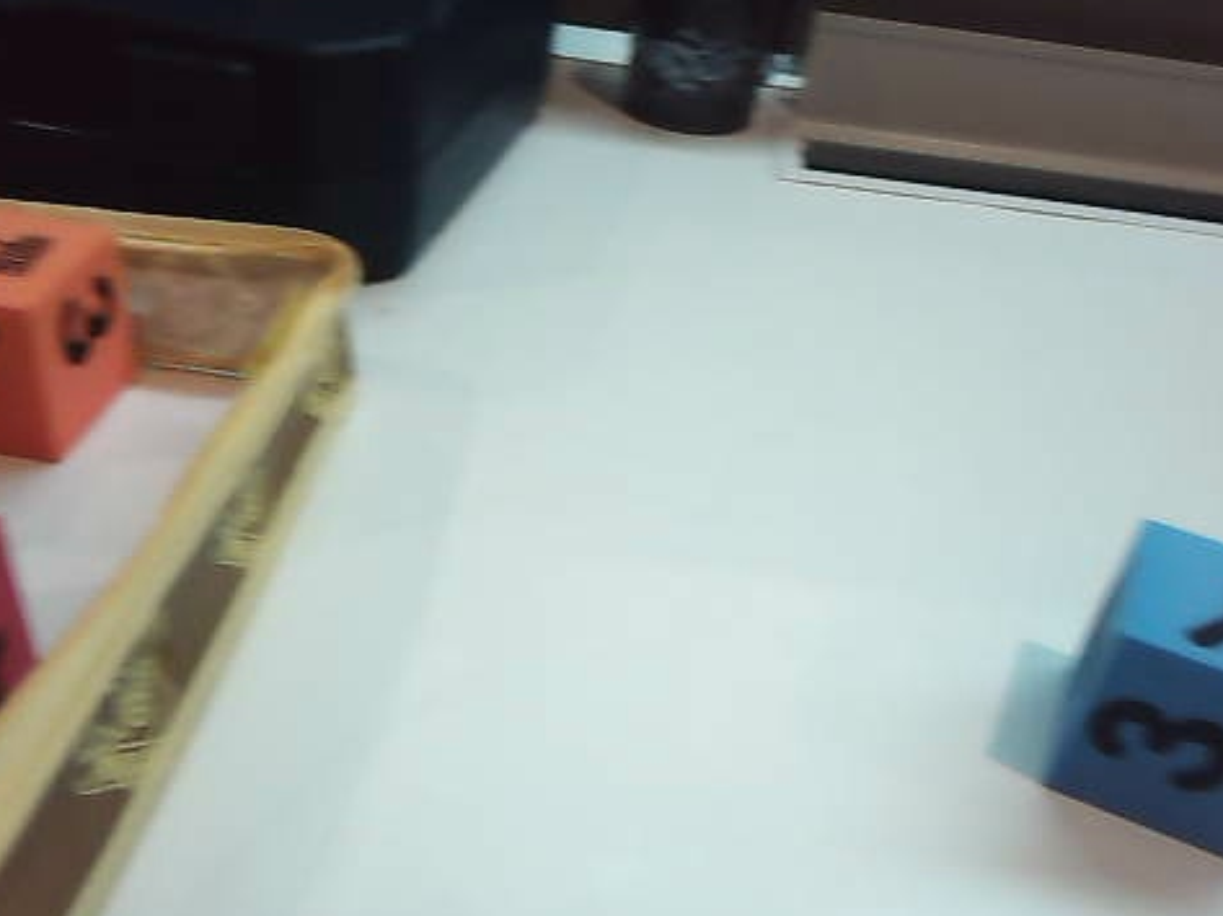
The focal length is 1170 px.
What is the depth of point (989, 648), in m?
0.323
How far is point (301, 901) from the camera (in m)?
0.237
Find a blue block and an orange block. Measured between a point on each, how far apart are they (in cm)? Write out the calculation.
Blue block: at (1216, 687), depth ≈ 25.0 cm
Orange block: at (21, 291), depth ≈ 31.6 cm
Offset across the image ≈ 30.2 cm
Depth offset = 31.6 - 25.0 = 6.6 cm
Total distance = √(offset across the image² + depth offset²) = √(30.2² + 6.6²) = 30.9 cm
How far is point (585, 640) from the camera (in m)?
0.309
